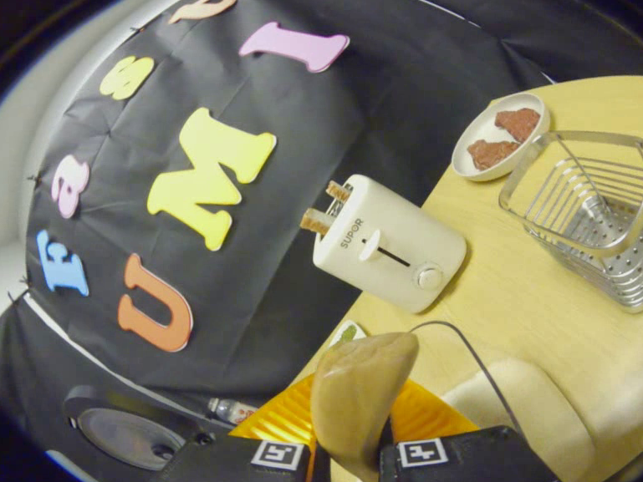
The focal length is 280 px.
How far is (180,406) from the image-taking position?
0.717m

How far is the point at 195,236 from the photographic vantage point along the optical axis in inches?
26.84

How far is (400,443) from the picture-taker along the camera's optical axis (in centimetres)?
5.8

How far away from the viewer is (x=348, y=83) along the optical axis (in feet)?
1.812

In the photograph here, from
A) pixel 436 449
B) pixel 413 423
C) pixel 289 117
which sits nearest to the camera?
pixel 436 449

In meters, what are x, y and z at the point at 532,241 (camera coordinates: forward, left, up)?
(0.217, -0.216, 0.005)

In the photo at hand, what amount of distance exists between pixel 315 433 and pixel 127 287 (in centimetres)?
90.9

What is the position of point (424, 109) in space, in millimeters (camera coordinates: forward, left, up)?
(553, -239, 374)

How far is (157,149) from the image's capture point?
644 millimetres

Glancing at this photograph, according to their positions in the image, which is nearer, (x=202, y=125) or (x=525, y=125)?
(x=525, y=125)

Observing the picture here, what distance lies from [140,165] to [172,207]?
205mm

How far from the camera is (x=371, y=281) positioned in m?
0.294

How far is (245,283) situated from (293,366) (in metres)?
0.309

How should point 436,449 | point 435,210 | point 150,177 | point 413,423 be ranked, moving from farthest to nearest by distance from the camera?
point 150,177 → point 435,210 → point 413,423 → point 436,449

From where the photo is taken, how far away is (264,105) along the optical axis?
0.594 meters

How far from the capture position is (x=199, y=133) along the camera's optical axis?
0.631 m

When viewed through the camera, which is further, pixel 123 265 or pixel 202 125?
pixel 123 265

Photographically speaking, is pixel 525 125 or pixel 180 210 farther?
pixel 180 210

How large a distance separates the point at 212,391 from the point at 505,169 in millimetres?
1030

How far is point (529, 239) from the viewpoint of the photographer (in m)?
0.221

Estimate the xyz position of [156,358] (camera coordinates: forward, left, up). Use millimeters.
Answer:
(731, 595, -446)

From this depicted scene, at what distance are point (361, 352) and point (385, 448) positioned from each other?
0.041 m

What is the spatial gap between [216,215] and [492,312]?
2.133 ft
